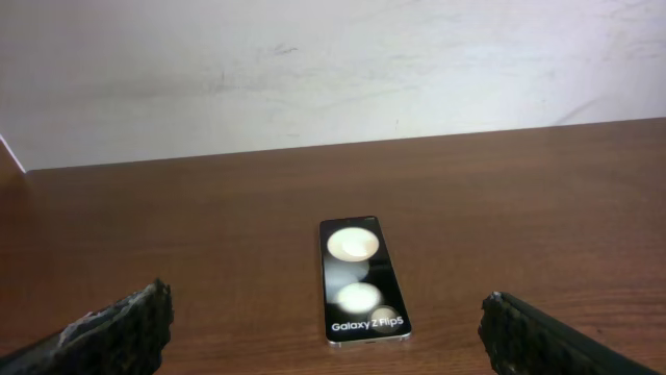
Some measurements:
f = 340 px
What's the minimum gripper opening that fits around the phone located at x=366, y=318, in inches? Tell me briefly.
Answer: To fit around the phone located at x=366, y=318, the fingers should spread 2.7in.
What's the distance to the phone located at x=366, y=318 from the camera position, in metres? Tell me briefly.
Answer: Relative to the camera, the phone located at x=366, y=318 sits at a depth of 0.287m.
